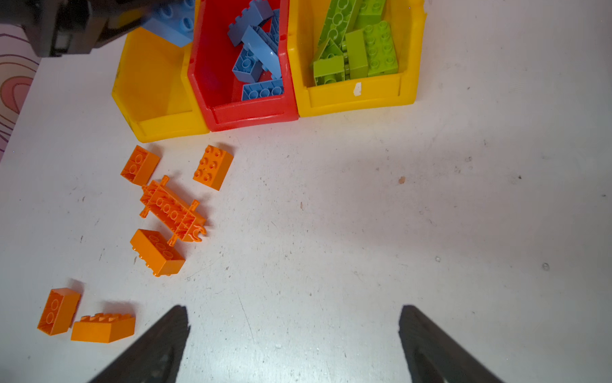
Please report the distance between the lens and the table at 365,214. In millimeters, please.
246 millimeters
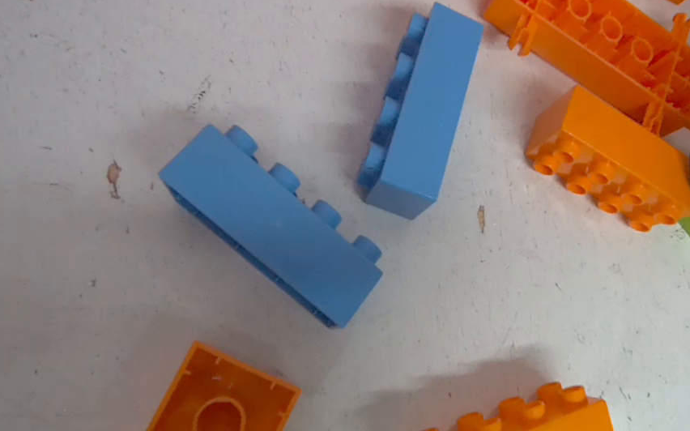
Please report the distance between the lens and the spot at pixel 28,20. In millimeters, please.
198 millimeters
